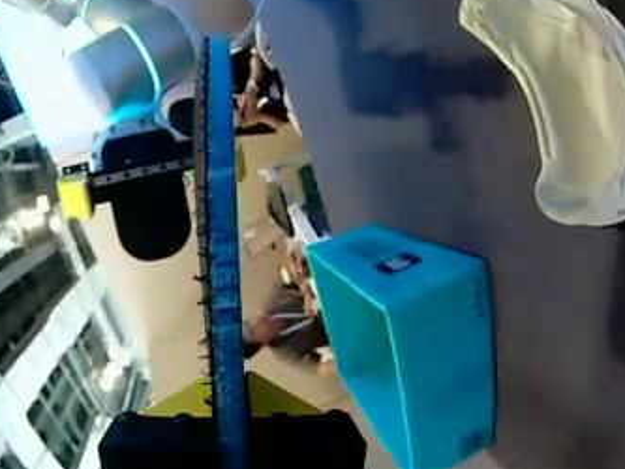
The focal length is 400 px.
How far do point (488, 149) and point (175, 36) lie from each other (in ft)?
1.204

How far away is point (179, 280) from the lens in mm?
2477

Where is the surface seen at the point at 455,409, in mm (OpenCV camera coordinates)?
(192, 223, 456)

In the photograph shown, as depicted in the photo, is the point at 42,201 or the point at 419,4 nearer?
the point at 419,4

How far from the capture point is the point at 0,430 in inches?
111.87

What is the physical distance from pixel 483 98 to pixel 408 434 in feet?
1.270

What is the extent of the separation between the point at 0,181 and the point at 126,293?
418.4 cm

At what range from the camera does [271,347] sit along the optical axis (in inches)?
84.06

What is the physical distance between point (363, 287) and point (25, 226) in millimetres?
6085

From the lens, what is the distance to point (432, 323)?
423 millimetres

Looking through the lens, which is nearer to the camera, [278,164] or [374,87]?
[374,87]

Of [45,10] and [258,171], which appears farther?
[258,171]

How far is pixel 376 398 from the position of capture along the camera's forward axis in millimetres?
700

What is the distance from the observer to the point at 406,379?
0.424m

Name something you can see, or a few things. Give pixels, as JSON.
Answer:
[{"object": "insole", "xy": [220, 308]}]

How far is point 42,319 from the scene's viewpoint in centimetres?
448.6

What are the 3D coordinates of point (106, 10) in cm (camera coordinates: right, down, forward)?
(-27.4, -31.6, 43.4)

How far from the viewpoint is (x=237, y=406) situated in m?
0.075
